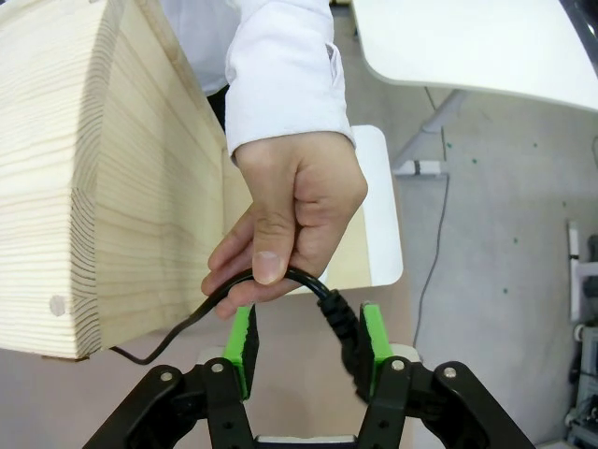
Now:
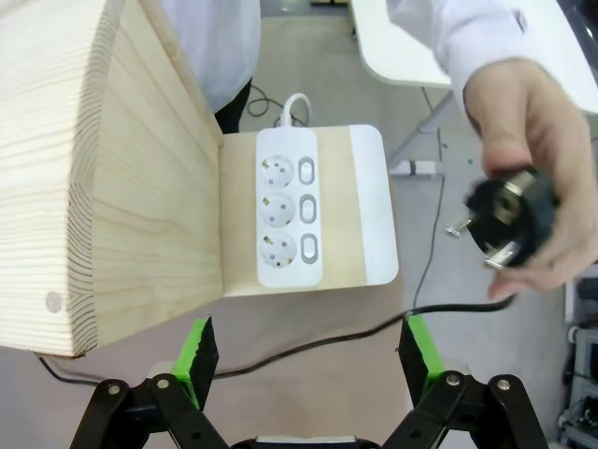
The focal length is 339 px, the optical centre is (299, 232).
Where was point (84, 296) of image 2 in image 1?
[88, 300]
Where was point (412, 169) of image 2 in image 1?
[417, 169]
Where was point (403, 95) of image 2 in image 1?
[406, 95]
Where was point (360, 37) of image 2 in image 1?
[361, 38]
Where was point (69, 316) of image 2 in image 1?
[73, 319]
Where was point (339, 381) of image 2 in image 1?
[345, 382]
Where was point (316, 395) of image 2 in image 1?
[321, 396]
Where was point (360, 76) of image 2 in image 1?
[363, 76]
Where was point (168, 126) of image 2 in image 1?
[170, 130]
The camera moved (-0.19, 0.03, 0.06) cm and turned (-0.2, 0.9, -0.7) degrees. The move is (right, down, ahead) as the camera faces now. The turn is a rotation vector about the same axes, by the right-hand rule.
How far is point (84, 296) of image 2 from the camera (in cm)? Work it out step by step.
Same point in image 1: (88, 300)
Lens distortion: too large to triangulate
Depth ≈ 10.9 cm
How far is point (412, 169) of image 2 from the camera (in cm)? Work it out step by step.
Same point in image 1: (417, 169)
Lens distortion: too large to triangulate
Depth ≈ 136.1 cm
